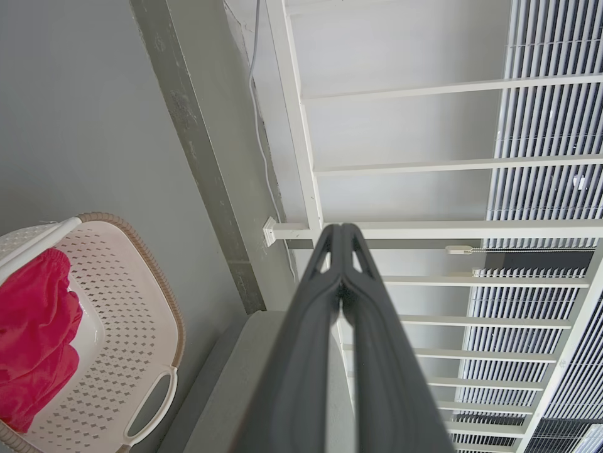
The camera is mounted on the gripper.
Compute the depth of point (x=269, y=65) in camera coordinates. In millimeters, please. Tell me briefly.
925 millimetres.

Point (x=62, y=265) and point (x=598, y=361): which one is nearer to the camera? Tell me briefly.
Point (x=62, y=265) is nearer the lens.

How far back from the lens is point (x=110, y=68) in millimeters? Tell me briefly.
Point (x=110, y=68) sits about 539 millimetres away.

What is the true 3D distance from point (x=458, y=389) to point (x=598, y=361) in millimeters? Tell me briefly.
Just about 544 millimetres.

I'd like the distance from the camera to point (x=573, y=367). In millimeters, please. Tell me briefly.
1106 millimetres or so.

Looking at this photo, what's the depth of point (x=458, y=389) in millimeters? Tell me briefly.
1222 millimetres or so.

